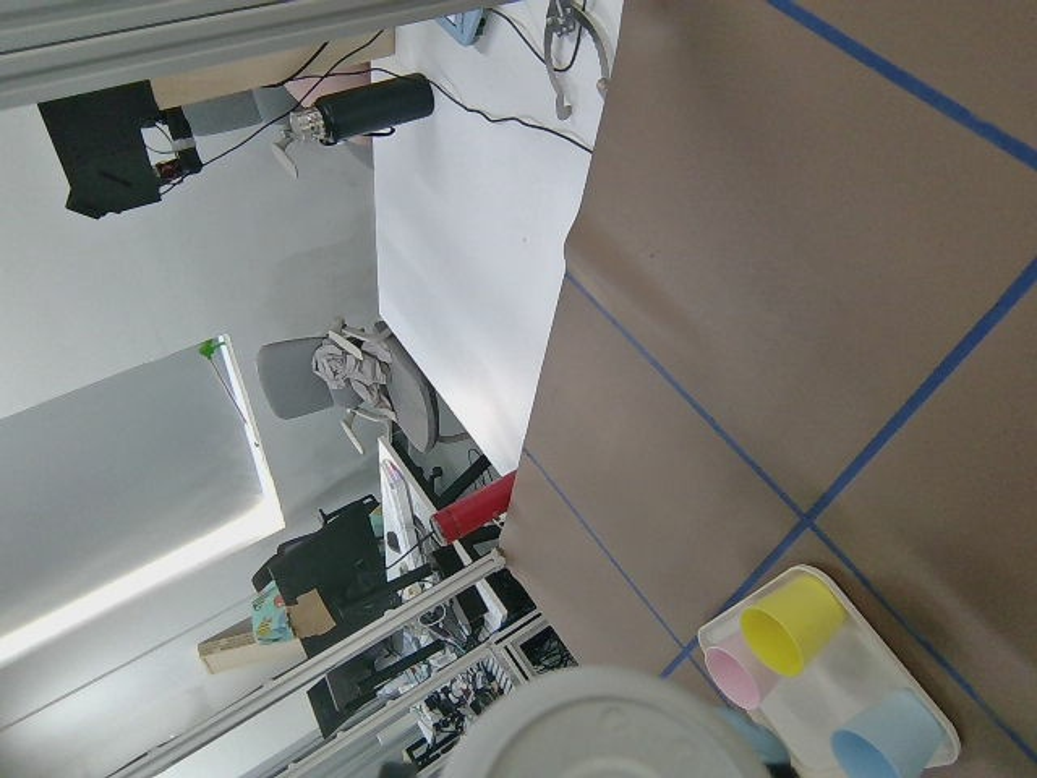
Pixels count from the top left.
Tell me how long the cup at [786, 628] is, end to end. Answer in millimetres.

98

